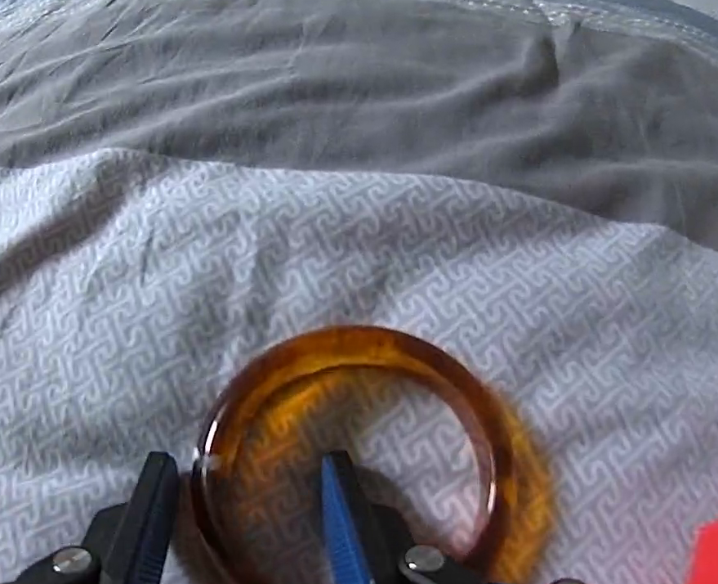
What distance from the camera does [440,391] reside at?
4.77 inches

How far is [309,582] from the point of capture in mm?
97

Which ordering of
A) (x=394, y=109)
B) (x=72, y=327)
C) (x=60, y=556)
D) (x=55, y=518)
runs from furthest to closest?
1. (x=394, y=109)
2. (x=72, y=327)
3. (x=55, y=518)
4. (x=60, y=556)

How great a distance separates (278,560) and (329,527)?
0.01 m

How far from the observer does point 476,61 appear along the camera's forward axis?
7.86 inches

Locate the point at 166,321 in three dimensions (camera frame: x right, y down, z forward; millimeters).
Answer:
(-52, 8, 130)

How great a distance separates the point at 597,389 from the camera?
0.397 feet

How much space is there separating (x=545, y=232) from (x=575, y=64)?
116 millimetres

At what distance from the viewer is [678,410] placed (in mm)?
117

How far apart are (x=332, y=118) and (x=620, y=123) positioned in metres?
0.12

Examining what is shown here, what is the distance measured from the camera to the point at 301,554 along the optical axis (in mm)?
101

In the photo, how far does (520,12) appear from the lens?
236mm

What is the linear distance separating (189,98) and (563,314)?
0.516 feet

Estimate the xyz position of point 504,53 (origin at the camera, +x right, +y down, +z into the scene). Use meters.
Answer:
(0.071, -0.108, 0.205)

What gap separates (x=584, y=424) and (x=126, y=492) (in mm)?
116

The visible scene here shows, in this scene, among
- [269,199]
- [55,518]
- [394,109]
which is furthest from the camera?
[394,109]

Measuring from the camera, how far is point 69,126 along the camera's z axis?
0.18m

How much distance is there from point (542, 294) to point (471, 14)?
0.17 m

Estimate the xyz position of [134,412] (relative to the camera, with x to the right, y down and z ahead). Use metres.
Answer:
(-0.056, 0.031, 0.116)

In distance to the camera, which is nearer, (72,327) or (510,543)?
(510,543)

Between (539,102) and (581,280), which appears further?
(539,102)

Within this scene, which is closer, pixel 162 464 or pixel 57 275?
pixel 162 464

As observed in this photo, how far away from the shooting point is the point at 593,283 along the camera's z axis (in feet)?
0.45
